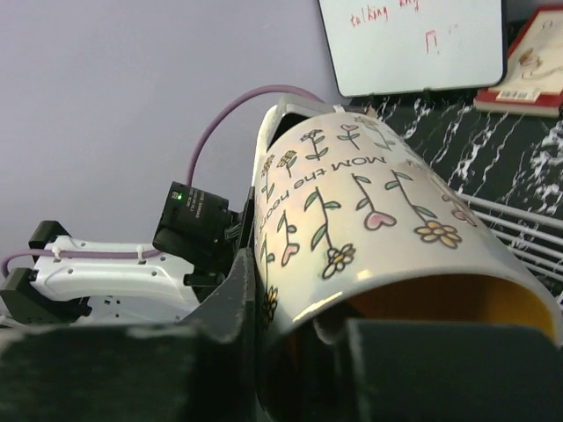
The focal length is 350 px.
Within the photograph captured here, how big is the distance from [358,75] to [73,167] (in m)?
0.64

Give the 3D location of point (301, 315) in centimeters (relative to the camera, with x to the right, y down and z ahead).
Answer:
(0.4, 2.4, 8.3)

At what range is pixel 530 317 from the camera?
0.10 m

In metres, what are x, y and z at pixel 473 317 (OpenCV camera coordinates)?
(0.066, 0.036, 0.119)

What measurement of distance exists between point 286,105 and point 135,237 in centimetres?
66.5

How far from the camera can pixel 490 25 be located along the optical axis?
1.727ft

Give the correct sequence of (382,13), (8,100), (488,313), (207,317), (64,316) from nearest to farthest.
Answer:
(207,317), (488,313), (64,316), (8,100), (382,13)

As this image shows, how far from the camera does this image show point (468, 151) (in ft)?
1.85

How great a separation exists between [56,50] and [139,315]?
0.46 meters

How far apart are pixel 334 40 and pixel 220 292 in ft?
2.78

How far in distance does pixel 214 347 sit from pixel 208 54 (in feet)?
2.60

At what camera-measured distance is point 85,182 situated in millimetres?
694

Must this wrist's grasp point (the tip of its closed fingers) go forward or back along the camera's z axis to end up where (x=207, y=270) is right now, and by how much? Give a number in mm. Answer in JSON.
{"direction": "forward", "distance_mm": 175}

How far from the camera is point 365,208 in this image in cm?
10.0

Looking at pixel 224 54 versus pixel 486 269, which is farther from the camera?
pixel 224 54

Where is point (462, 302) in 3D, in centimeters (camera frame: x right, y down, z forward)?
(6.4, 3.2, 12.3)

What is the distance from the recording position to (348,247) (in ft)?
0.29

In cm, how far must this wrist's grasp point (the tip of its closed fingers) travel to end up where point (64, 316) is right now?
37.2

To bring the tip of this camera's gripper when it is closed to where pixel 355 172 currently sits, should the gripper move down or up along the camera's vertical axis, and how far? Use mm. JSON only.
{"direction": "up", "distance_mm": 34}

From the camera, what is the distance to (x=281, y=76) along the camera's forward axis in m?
0.82

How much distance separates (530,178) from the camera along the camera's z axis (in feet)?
1.55

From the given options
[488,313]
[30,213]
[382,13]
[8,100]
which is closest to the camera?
[488,313]

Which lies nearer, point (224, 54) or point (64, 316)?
point (64, 316)

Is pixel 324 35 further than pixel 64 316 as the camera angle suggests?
Yes

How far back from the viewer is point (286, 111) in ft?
0.74

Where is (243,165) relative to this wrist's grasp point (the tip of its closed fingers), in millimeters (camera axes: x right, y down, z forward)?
(-100, -140, 695)

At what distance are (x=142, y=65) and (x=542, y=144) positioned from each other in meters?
0.71
